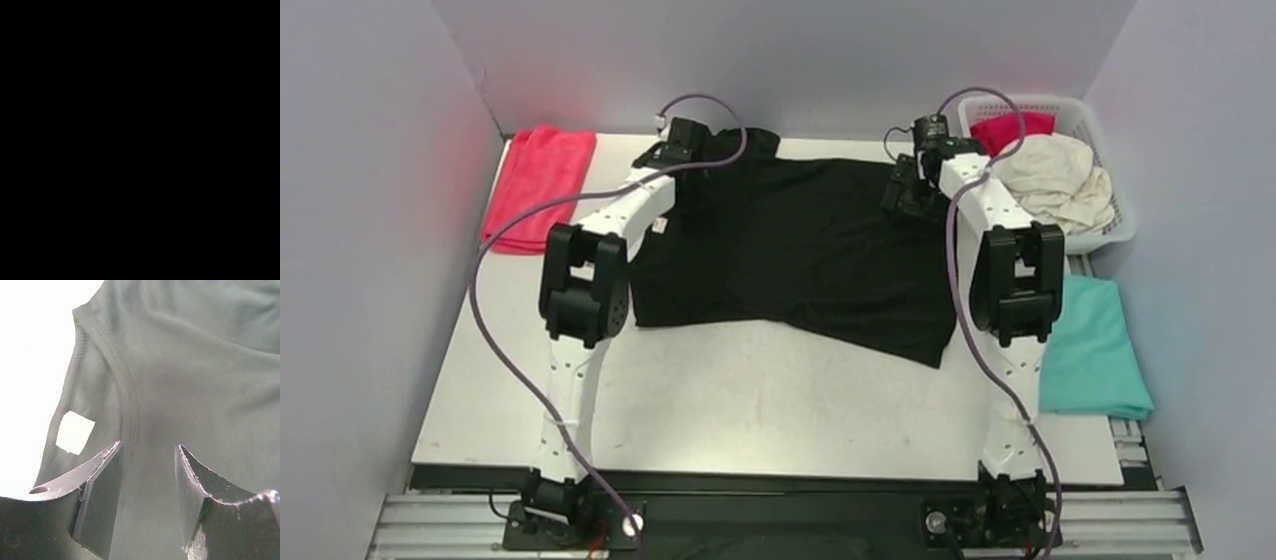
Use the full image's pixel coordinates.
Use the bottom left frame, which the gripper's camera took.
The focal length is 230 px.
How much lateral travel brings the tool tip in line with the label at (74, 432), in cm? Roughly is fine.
7 cm left.
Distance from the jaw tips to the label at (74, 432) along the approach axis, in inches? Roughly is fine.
2 in.
